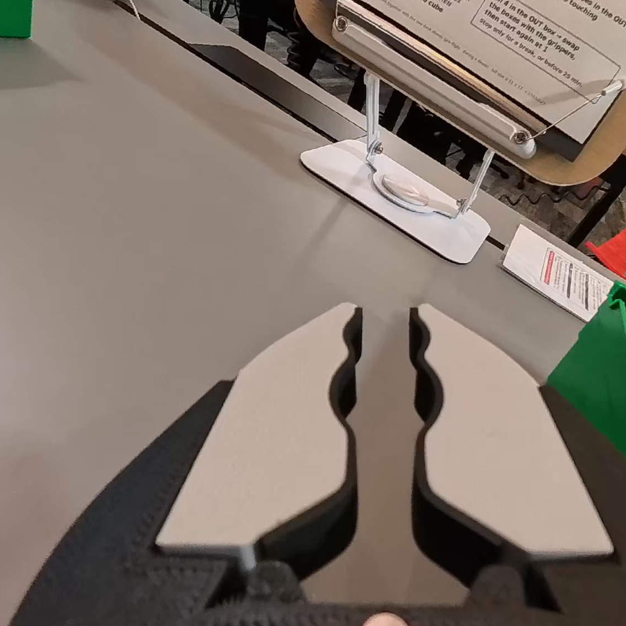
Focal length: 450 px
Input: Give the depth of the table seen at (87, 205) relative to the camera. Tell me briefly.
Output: It's about 340 mm away.
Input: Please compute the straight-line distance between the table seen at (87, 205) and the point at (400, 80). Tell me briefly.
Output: Close to 278 mm.
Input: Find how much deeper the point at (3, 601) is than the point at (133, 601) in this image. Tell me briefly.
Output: Estimated 107 mm.
